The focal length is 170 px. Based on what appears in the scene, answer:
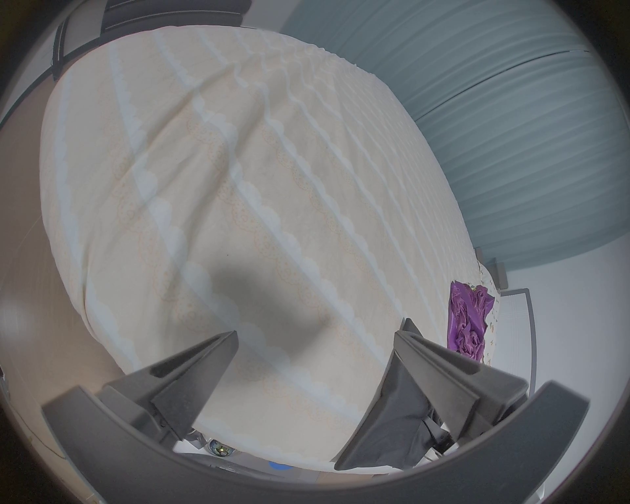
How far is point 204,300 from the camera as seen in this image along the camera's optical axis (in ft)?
0.331

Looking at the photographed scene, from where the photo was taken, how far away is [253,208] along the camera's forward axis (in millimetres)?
136

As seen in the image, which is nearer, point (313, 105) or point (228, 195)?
point (228, 195)

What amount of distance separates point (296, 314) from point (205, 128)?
0.183 m

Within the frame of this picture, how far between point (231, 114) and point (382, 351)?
0.320m

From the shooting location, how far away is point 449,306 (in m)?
0.375

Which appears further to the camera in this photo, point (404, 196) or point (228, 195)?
point (404, 196)

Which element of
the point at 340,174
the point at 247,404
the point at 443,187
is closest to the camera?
the point at 247,404

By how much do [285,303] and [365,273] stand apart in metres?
0.106

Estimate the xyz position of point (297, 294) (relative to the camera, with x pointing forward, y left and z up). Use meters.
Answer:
(0.142, 0.014, -0.036)

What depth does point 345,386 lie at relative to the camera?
0.147 metres

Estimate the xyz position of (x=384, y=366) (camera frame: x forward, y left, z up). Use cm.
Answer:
(18.6, -9.1, -14.8)

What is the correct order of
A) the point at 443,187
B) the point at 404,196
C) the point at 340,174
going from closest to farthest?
1. the point at 340,174
2. the point at 404,196
3. the point at 443,187

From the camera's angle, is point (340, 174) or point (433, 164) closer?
point (340, 174)

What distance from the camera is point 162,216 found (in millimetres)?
91

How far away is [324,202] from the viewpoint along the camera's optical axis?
0.183 metres

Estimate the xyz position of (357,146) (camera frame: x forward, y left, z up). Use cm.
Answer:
(25.7, -7.5, 18.1)

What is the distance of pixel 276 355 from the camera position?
12.0 cm

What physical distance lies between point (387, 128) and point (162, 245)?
556 millimetres

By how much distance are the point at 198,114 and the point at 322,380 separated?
27.7 cm

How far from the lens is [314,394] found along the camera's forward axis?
12.8cm

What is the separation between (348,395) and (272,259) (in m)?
0.163

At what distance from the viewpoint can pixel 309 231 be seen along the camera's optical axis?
0.164 m
